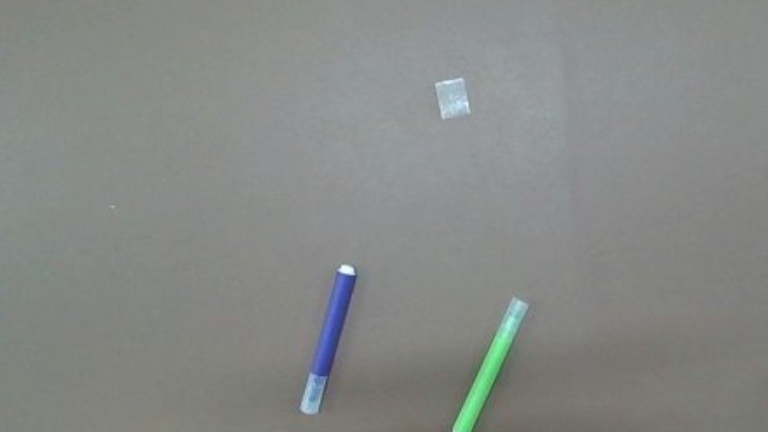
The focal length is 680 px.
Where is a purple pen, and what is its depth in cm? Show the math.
Pixel: (343, 279)
Opposite edges: (308, 414), (349, 264)
Span in the image = √((349 - 308)² + (414 - 264)²) = 156 px
Physical span ≈ 13.6 cm
Distance from the camera = focal length · physical span / span in the image = 680 · 13.6 / 156 = 59.3 cm
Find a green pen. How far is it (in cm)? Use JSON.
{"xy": [495, 357], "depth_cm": 57.2}
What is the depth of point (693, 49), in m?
0.546
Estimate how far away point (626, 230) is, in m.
0.565
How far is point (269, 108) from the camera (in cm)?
56.0
